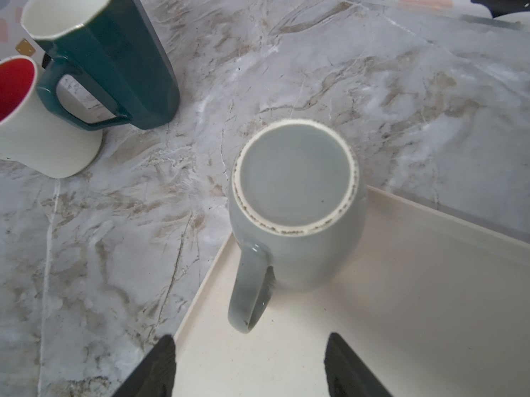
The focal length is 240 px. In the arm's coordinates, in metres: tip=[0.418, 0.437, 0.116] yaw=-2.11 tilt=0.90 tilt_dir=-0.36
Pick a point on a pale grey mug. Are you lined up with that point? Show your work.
Pale grey mug: at (297, 197)
Where the gripper would land if lowered straight down: (277, 336)
Gap right in the image ≈ 0.021 m
Gap up in the image ≈ 0.052 m
Image right, in the arm's axes = (cos(yaw), sin(yaw)) = (cos(-2.11), sin(-2.11)) = (-0.513, -0.858)
Image up, in the arm's axes = (-sin(yaw), cos(yaw)) = (0.858, -0.513)
Move = gap right · image right + gap up · image up = 0.021 · (-0.513, -0.858) + 0.052 · (0.858, -0.513) = (0.034, -0.045) m
New position = tip + move = (0.418, 0.437) + (0.034, -0.045) = (0.452, 0.392) m
Distance to move = √(0.034² + (-0.045)²) = 0.056 m
Lined up (within 0.02 m)? 0.056 ≥ 0.02, so no
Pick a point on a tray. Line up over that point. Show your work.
Tray: at (465, 313)
Where the gripper would land if lowered straight down: (277, 336)
Gap right in the image ≈ 0.122 m
Gap up in the image ≈ 0.015 m
Image right, in the arm's axes = (cos(yaw), sin(yaw)) = (cos(-2.11), sin(-2.11)) = (-0.513, -0.858)
Image up, in the arm's axes = (-sin(yaw), cos(yaw)) = (0.858, -0.513)
Move = gap right · image right + gap up · image up = 0.122 · (-0.513, -0.858) + 0.015 · (0.858, -0.513) = (-0.050, -0.112) m
New position = tip + move = (0.418, 0.437) + (-0.050, -0.112) = (0.368, 0.325) m
Distance to move = √((-0.050)² + (-0.112)²) = 0.123 m
Lined up to begin with (within 0.02 m)? 0.123 ≥ 0.02, so no
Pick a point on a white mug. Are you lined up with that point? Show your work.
White mug: at (6, 123)
Where the gripper would land if lowered straight down: (277, 336)
Gap right in the image ≈ -0.207 m
Gap up in the image ≈ 0.147 m
Image right, in the arm's axes = (cos(yaw), sin(yaw)) = (cos(-2.11), sin(-2.11)) = (-0.513, -0.858)
Image up, in the arm's axes = (-sin(yaw), cos(yaw)) = (0.858, -0.513)
Move = gap right · image right + gap up · image up = -0.207 · (-0.513, -0.858) + 0.147 · (0.858, -0.513) = (0.232, 0.102) m
New position = tip + move = (0.418, 0.437) + (0.232, 0.102) = (0.650, 0.539) m
Distance to move = √(0.232² + 0.102²) = 0.253 m
Lined up (within 0.02 m)? 0.253 ≥ 0.02, so no
